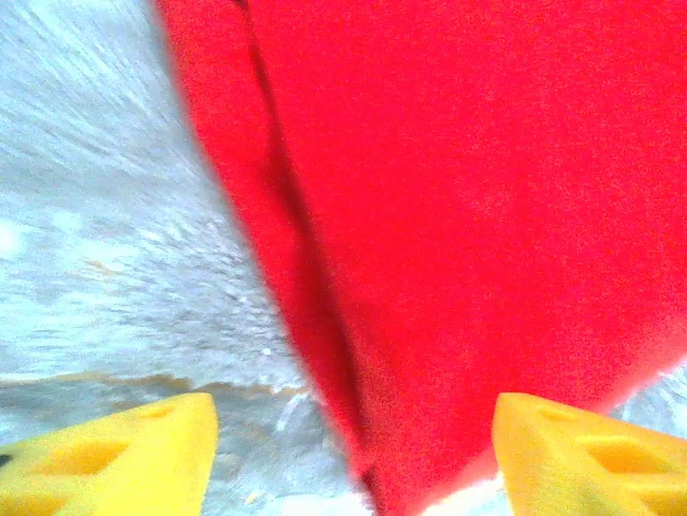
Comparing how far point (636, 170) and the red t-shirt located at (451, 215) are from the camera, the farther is point (636, 170).
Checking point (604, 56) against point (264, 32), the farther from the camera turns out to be point (604, 56).
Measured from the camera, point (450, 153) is 15.0 centimeters away.
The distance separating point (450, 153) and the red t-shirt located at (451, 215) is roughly 2.3 centimeters.
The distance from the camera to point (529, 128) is 16.2 centimeters.
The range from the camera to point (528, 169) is 16.0 centimeters.
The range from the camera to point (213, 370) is 12.5 centimeters.
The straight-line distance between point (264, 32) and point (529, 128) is 10.3 centimeters.
